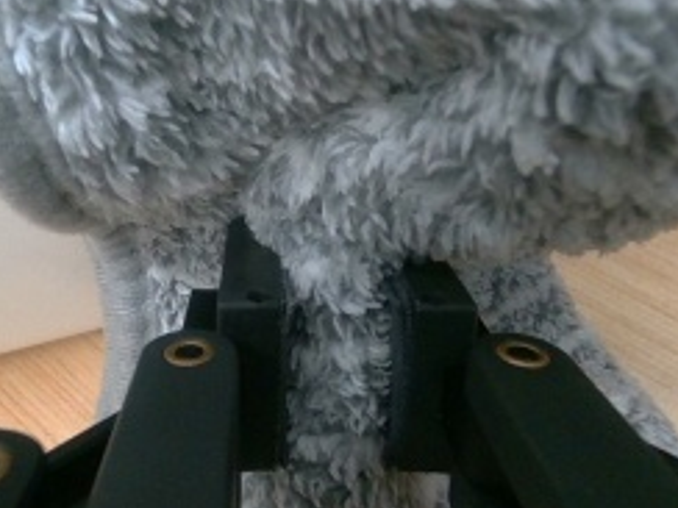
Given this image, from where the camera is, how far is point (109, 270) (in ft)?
0.31

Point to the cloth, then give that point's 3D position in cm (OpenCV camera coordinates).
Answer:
[448, 79], at (1.3, -2.2, 7.6)

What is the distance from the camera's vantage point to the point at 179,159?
0.08 meters

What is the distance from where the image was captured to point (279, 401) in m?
0.08

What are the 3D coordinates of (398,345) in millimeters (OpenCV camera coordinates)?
(8, 12, 83)

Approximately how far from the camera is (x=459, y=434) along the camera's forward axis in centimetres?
7.9

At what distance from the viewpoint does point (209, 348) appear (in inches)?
2.88

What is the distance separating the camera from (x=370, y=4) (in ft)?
0.27

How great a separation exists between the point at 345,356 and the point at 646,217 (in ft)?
0.14

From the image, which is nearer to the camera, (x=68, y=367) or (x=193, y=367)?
(x=193, y=367)

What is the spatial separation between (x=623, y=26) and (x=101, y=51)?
6.0 cm

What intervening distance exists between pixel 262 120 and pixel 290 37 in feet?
0.04

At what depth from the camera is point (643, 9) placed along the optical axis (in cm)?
6.5

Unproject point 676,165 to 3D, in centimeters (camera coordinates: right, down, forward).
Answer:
(3.8, -1.0, 7.3)

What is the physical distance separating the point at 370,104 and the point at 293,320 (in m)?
0.03

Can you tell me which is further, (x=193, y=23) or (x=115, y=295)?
(x=115, y=295)

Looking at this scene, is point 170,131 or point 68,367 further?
point 68,367

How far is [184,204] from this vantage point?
8.9 centimetres
